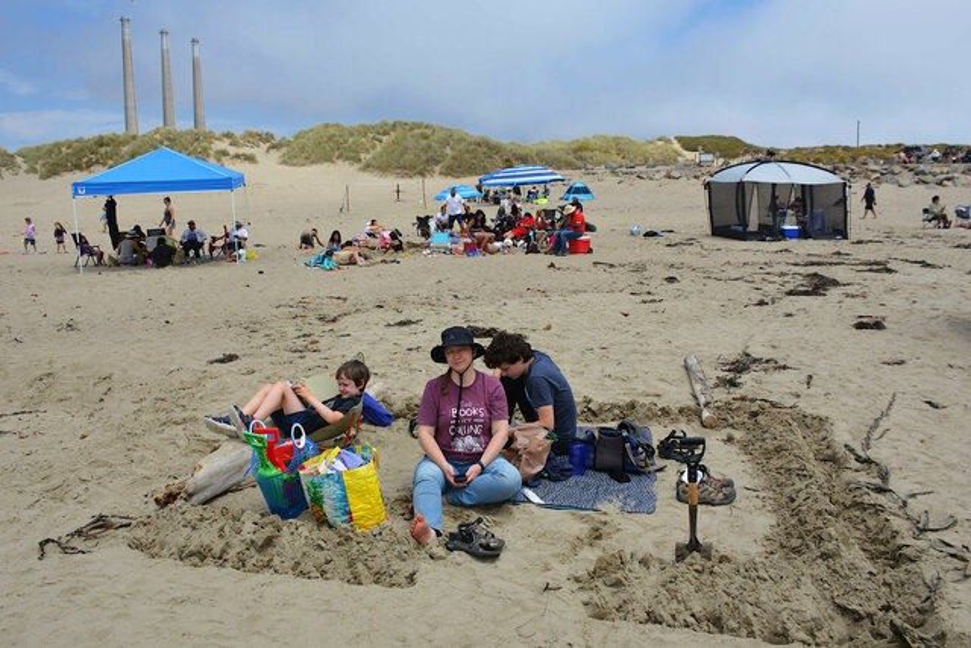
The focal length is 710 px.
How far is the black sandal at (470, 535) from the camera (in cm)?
390.2
